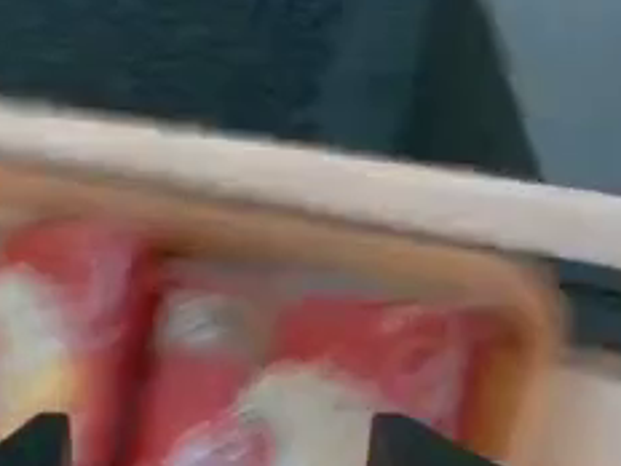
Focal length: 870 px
> How distant is the point at (461, 119) from the point at (28, 408)? Give it in inches. Reply in plain English.
Somewhere around 19.7 inches.
> Not the pixel distance, the real one: how far is the point at (159, 28) from the point at (298, 33)? Give it in inches. Reply in plain English.
They're about 4.8 inches apart.
> camera to the point at (461, 119) distance pls
Give it in inches. Reply in plain English.
That's 27.3 inches.
> Guess how far the point at (405, 178) is from the lens. Give it in inches. Reply in plain English.
Around 11.5 inches.
> Please report the distance between the lens and the point at (28, 408). Give it in inches. Reply in plain English.
Somewhere near 10.0 inches.
> Distance of the point at (338, 295) from the lens? Give it in inches. Reply in plain English.
Maybe 9.4 inches.
